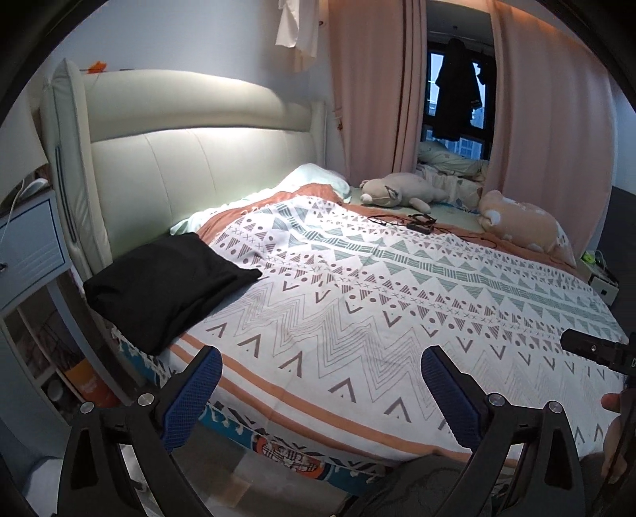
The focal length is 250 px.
Could you figure out which of pixel 262,139 and pixel 150,328 is farther away? Tell me briefly. Answer: The farther one is pixel 262,139.
What's the z-distance of pixel 326,173 from the camera? (Unit: cm) Tell me briefly. Answer: The camera is 141.1 cm from pixel 326,173.
As seen in the photo, which lies farther from the camera: pixel 474,106 or pixel 254,171? Tell me briefly. Answer: Farther: pixel 474,106
What distance separates pixel 245,457 from the camera? (Unit: cm) Tell me briefly. Answer: Roughly 51.9 cm.
Pixel 252,281 — depth? (Unit: cm) Tell me briefly. Answer: Pixel 252,281 sits about 52.9 cm away.
